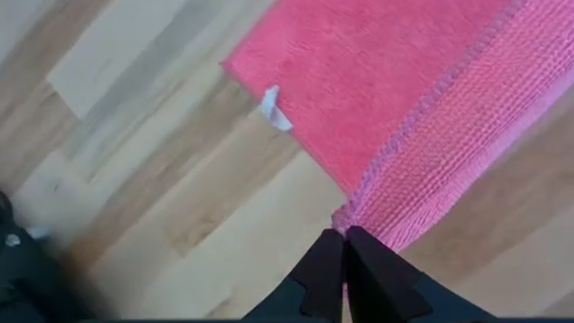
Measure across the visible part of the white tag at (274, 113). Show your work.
True span: about 2.8 cm
Edges: (265, 90), (280, 129)
Apparent span = sqrt((280 - 265)^2 + (129 - 90)^2) = 42 px
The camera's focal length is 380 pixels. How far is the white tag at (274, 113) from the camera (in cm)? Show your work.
Depth = focal length * true span / apparent span = 380 * 2.8 / 42 = 25.3 cm
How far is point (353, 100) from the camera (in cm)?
24.5
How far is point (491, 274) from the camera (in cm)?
24.1
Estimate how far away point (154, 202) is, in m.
0.283
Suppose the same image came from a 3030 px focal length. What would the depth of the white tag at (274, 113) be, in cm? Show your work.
Depth = focal length * true span / apparent span = 3030 * 2.8 / 42 = 202.0 cm
